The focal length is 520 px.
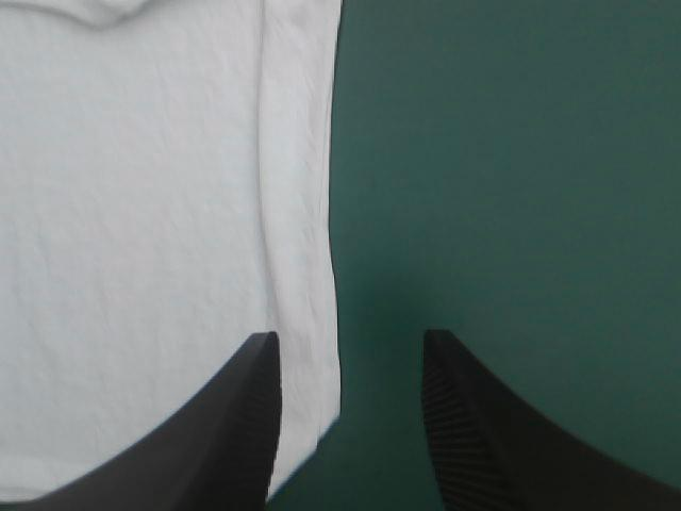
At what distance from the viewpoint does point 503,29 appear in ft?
1.11

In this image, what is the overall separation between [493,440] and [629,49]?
334mm

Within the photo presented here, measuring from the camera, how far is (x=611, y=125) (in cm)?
32.6

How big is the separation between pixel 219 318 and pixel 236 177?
9.0 centimetres

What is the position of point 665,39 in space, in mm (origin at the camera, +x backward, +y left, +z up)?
(-330, -203, 119)

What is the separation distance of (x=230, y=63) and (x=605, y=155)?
24.5 cm

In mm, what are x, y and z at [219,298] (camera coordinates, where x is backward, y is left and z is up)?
(-329, 75, -42)

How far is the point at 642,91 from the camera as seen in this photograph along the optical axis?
32.8cm

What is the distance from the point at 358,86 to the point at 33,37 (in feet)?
0.74

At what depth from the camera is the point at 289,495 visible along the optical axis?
12.50 inches

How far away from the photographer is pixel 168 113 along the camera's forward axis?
34.7cm

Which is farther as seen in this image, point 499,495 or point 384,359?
point 384,359

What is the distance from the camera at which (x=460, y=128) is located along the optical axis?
33.4 cm

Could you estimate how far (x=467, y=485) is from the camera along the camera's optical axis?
0.09m

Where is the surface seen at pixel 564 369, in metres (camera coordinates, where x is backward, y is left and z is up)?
(-0.312, -0.132, -0.082)

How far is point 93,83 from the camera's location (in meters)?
0.35

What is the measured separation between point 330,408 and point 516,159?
0.19 m

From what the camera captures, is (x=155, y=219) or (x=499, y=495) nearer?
(x=499, y=495)

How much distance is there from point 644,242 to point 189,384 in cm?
28.9

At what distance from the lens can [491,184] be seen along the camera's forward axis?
0.33 meters

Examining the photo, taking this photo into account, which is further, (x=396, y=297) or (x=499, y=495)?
(x=396, y=297)
